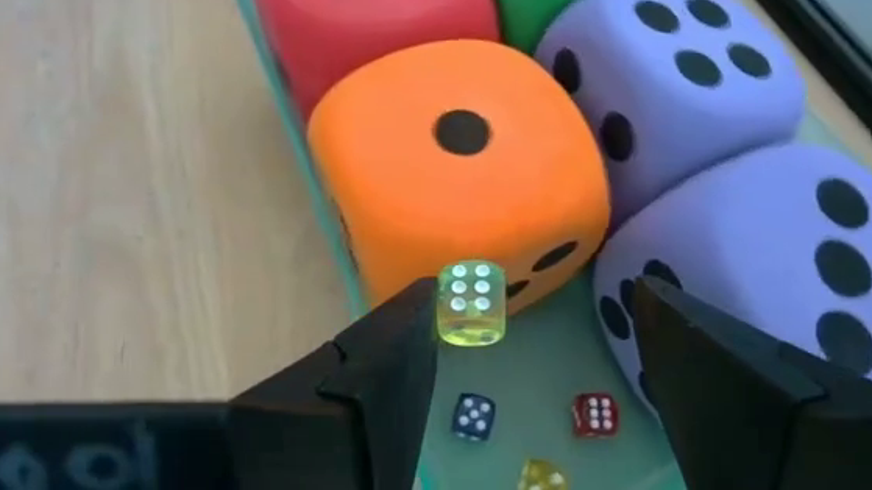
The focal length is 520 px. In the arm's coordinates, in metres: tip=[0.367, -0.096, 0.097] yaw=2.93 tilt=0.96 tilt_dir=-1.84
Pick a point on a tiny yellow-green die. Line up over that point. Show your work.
Tiny yellow-green die: at (471, 305)
Where the gripper would land: (494, 408)
Error right in the image ≈ -0.013 m
Error up in the image ≈ -0.001 m
Image right, in the arm's axes = (cos(yaw), sin(yaw)) = (cos(2.93), sin(2.93)) = (-0.978, 0.210)
Image up, in the arm's axes = (-sin(yaw), cos(yaw)) = (-0.210, -0.978)
Move = error right · image right + error up · image up = -0.013 · (-0.978, 0.210) + (-0.001) · (-0.210, -0.978) = (0.013, -0.002) m
Goal = tip + move = (0.367, -0.096) + (0.013, -0.002) = (0.380, -0.098) m
Length of the move = √(0.013² + (-0.002)²) = 0.013 m
Lined up to begin with (within 0.02 m)? 0.013 < 0.02, so yes
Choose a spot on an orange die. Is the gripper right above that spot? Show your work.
Orange die: at (451, 163)
Where the gripper would land: (494, 408)
Error right in the image ≈ -0.020 m
Error up in the image ≈ 0.049 m
Image right, in the arm's axes = (cos(yaw), sin(yaw)) = (cos(2.93), sin(2.93)) = (-0.978, 0.210)
Image up, in the arm's axes = (-sin(yaw), cos(yaw)) = (-0.210, -0.978)
Move = error right · image right + error up · image up = -0.020 · (-0.978, 0.210) + 0.049 · (-0.210, -0.978) = (0.009, -0.052) m
Goal = tip + move = (0.367, -0.096) + (0.009, -0.052) = (0.376, -0.148) m
Length of the move = √(0.009² + (-0.052)²) = 0.053 m
Lined up (within 0.02 m)? 0.053 ≥ 0.02, so no
